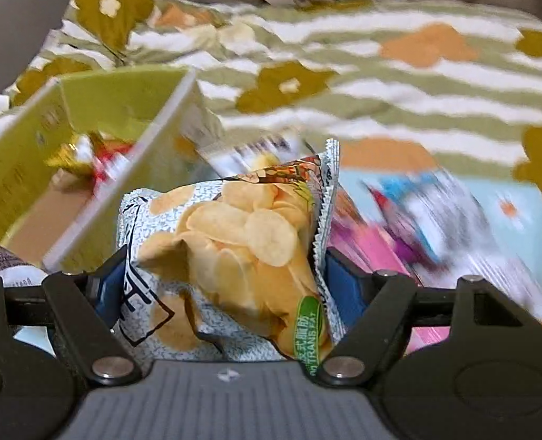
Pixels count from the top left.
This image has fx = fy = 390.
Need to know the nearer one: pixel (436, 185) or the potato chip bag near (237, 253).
the potato chip bag near (237, 253)
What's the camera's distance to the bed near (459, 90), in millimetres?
802 millimetres
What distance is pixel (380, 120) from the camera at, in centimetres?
79.2 centimetres
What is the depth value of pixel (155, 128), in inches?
15.0 inches
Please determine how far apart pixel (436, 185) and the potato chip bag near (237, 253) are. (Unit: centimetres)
27.9 centimetres
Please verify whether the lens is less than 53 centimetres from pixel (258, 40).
no
